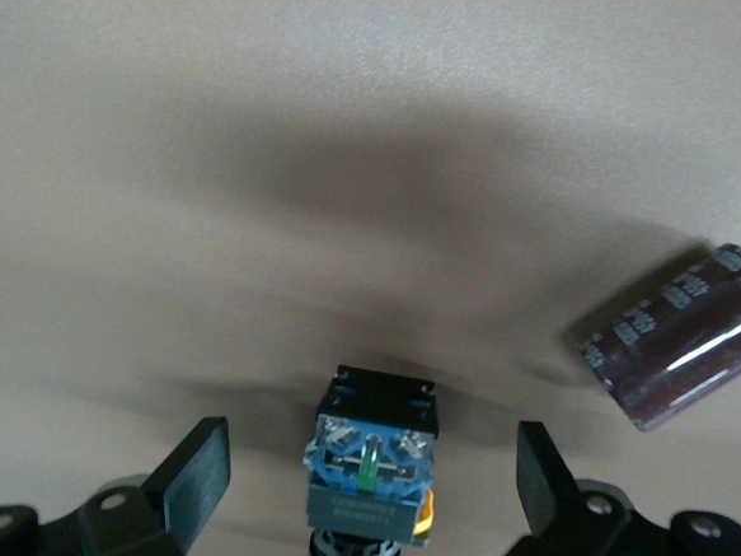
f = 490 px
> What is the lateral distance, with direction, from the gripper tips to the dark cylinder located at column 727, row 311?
Right 93 millimeters
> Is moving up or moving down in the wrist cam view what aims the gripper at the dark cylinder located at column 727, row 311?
Up
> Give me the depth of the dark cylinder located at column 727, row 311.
Roughly 126 millimeters
